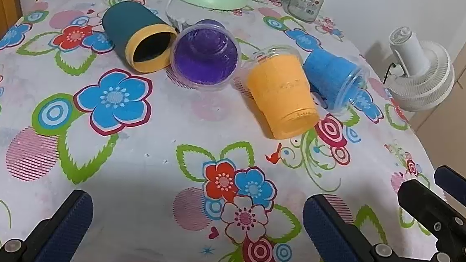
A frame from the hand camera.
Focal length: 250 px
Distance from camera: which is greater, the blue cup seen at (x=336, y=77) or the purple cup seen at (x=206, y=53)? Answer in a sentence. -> Checking the blue cup seen at (x=336, y=77) against the purple cup seen at (x=206, y=53), the farther from the camera turns out to be the purple cup.
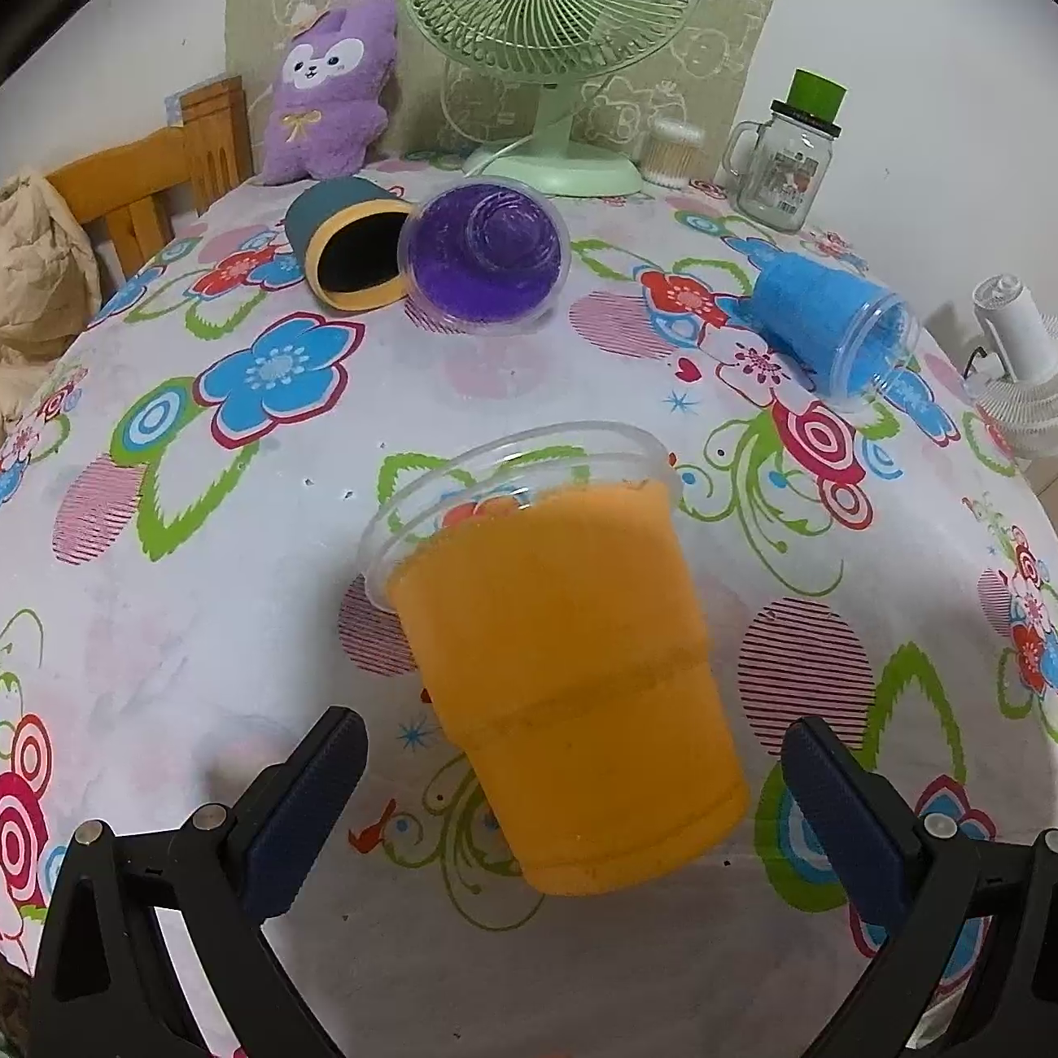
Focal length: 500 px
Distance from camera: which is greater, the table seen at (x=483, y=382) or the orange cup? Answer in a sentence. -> Checking the table against the orange cup, the farther from the camera turns out to be the table.
